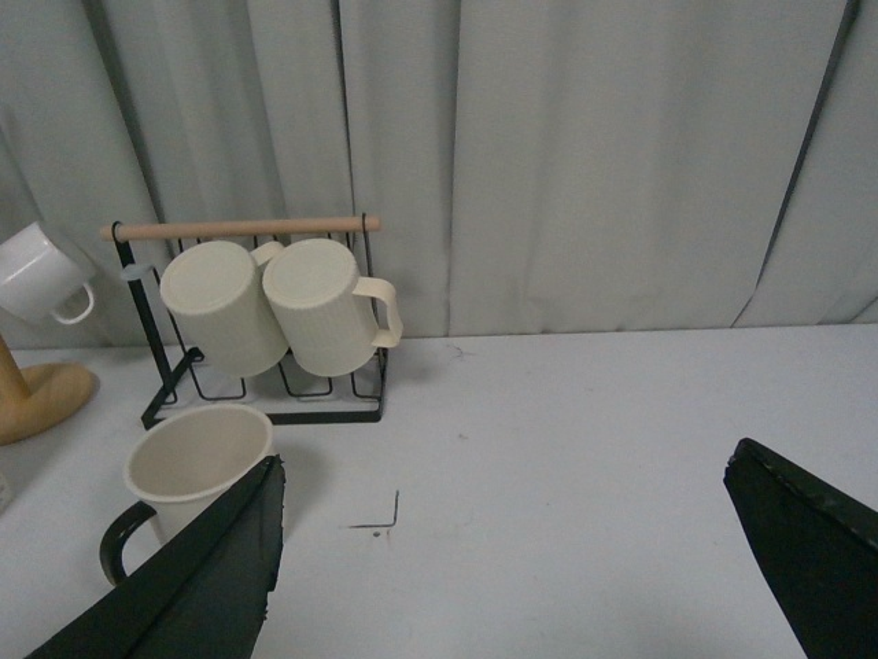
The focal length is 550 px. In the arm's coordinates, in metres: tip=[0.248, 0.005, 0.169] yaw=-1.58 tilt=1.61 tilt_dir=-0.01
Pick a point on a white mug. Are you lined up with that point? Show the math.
White mug: at (318, 294)
Where the gripper would land if lowered vertically: below the image
Error right in the image ~ -0.104 m
Error up in the image ~ 0.303 m
Image right, in the arm's axes = (cos(yaw), sin(yaw)) = (cos(-1.58), sin(-1.58)) = (-0.009, -1.000)
Image up, in the arm's axes = (-sin(yaw), cos(yaw)) = (1.000, -0.009)
Move = error right * image right + error up * image up = -0.104 * (-0.009, -1.000) + 0.303 * (1.000, -0.009) = (0.304, 0.101) m
Goal = tip + move = (0.248, 0.005) + (0.304, 0.101) = (0.552, 0.106) m
Distance to move = sqrt(0.304**2 + 0.101**2) = 0.320 m
Lined up (within 0.02 m)? 0.320 >= 0.02, so no
